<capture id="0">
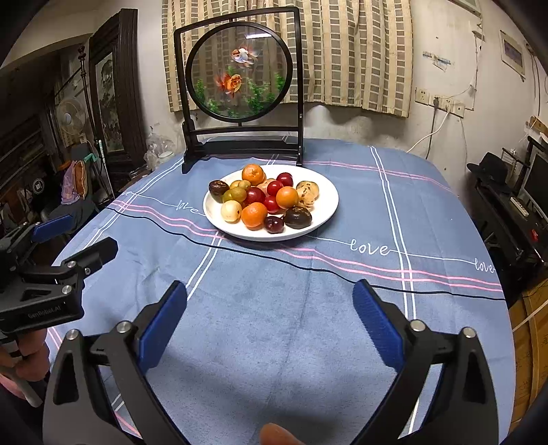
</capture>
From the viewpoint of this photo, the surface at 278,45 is 38.0 centimetres away.
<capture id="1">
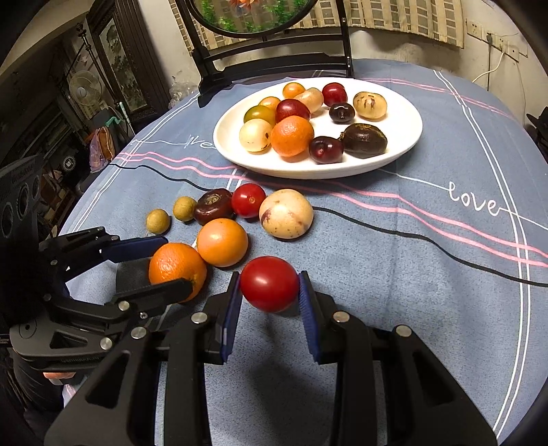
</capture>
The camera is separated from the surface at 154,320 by 14.8 centimetres.
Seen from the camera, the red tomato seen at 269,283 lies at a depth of 10.2 centimetres.
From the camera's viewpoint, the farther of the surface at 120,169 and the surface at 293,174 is the surface at 120,169.
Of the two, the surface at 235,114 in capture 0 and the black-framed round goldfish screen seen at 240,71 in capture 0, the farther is the surface at 235,114 in capture 0.
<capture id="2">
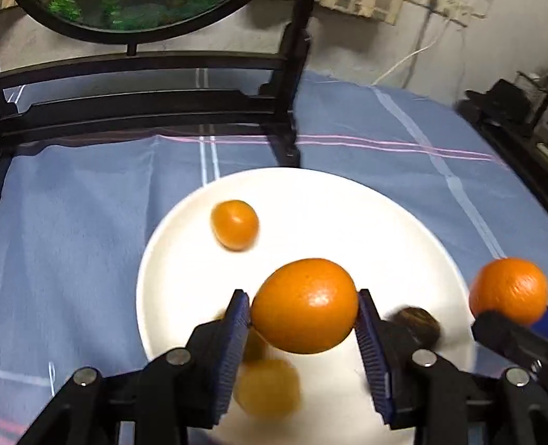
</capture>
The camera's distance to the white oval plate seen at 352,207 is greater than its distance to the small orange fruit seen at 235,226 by 5.7 centimetres.
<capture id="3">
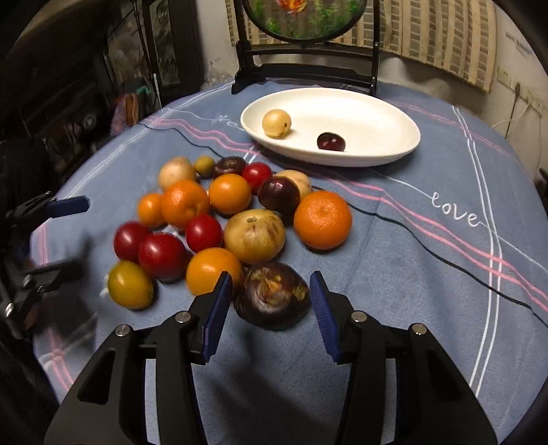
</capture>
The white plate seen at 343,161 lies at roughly 18.8 centimetres from the camera.
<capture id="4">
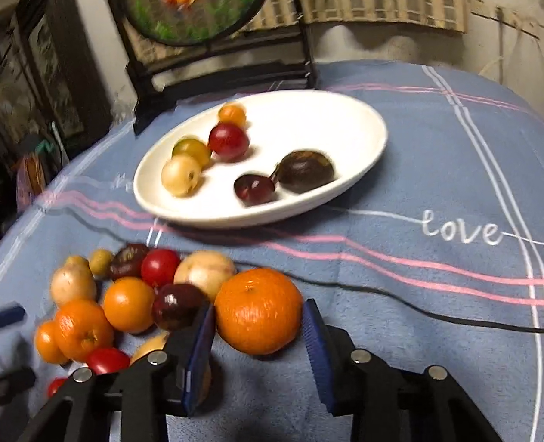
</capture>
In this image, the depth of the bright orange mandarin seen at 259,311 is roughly 11.3 centimetres.
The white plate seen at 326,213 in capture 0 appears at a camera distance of 35.7 centimetres.
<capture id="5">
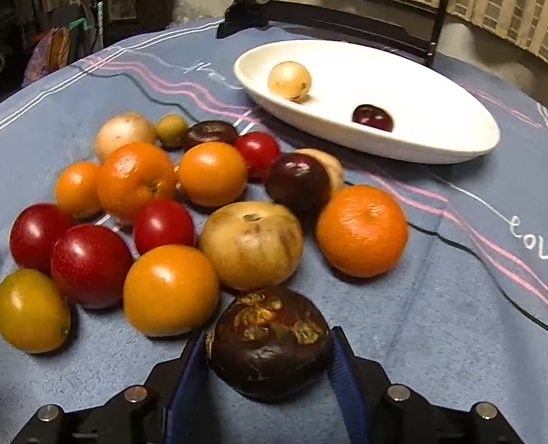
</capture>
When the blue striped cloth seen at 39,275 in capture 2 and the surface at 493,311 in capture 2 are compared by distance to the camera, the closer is the surface at 493,311 in capture 2.
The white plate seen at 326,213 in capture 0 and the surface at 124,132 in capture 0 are 165.3 centimetres apart.
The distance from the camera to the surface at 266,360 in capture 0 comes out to 19.3 centimetres.
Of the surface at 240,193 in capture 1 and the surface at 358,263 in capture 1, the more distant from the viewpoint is the surface at 240,193 in capture 1.
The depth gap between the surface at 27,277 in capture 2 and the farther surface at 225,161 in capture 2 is 15.0 centimetres.
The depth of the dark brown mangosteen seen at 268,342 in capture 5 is 9.3 centimetres.
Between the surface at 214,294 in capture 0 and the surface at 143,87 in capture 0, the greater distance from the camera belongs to the surface at 143,87 in capture 0.
